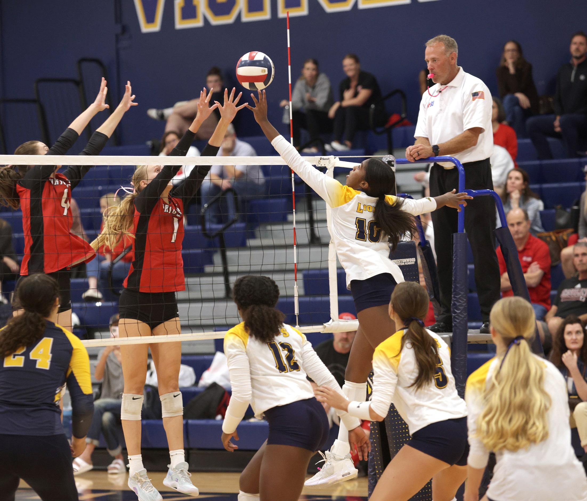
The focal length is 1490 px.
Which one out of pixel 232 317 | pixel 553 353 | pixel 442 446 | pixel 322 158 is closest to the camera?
pixel 442 446

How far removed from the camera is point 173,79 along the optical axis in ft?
80.8

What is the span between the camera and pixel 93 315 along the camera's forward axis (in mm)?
19094

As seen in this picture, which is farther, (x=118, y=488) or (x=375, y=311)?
(x=118, y=488)

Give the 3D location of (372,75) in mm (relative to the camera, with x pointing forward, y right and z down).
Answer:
(20828, 1113, -2452)

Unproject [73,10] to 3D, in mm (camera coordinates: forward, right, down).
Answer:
(25312, -3749, -4087)

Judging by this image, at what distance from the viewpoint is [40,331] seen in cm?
700

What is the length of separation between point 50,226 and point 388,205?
2210 millimetres

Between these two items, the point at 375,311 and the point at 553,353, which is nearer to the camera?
the point at 375,311

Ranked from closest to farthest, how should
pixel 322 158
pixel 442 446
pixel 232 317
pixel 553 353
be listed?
pixel 442 446 → pixel 322 158 → pixel 553 353 → pixel 232 317

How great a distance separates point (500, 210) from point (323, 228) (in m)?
9.95

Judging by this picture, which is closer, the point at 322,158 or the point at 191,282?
the point at 322,158

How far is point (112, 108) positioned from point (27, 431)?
18.1 m

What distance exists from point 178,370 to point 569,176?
10107 millimetres

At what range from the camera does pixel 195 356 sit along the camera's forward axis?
17.5 meters

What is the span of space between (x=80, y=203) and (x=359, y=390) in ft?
42.8

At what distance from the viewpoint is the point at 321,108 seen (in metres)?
21.4

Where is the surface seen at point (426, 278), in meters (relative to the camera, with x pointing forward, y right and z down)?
(10.47, 0.93, 0.20)

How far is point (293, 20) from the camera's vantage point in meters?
23.3

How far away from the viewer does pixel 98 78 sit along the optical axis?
82.3 ft

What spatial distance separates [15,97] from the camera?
26.2 meters

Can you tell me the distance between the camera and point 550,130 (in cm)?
1936

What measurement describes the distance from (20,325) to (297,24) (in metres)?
16.8
